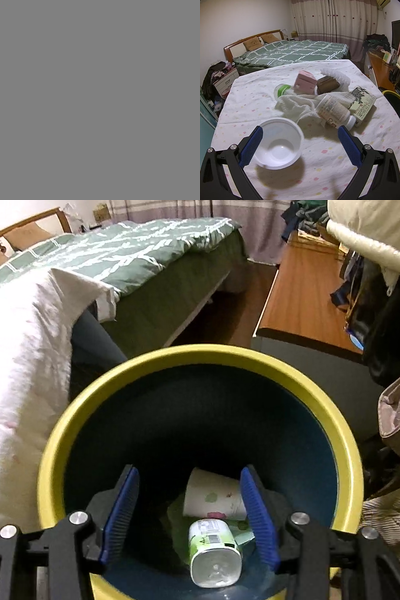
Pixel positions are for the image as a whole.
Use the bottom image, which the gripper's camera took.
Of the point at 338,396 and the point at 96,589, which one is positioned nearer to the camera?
the point at 96,589

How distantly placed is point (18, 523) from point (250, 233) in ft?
9.377

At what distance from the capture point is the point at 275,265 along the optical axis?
2314 millimetres

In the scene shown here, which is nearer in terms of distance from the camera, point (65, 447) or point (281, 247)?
point (65, 447)

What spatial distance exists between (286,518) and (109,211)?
3.619 metres

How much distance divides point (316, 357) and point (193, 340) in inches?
42.63

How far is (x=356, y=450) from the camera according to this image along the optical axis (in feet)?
0.484

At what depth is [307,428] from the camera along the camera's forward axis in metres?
0.197

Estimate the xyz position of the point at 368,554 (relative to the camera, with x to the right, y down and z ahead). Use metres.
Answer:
(0.054, 0.048, 0.052)

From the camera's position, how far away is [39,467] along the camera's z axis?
154 mm

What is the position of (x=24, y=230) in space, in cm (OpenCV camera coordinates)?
(-176.9, -179.2, 157.0)

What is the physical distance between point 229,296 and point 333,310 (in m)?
1.475

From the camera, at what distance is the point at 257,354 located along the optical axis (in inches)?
8.61

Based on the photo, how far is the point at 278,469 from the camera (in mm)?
247

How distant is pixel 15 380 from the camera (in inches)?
6.28

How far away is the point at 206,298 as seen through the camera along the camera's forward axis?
1295mm

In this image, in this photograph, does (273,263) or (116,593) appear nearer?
(116,593)
